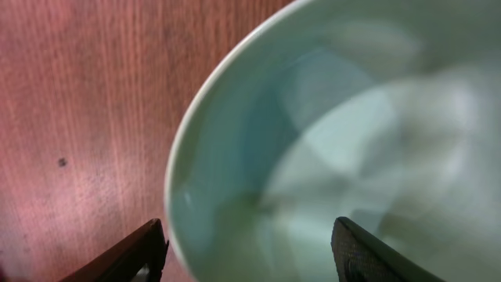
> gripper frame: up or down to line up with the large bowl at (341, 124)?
up
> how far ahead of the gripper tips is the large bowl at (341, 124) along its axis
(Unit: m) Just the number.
0.025
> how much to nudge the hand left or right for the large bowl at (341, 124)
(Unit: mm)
right by 37
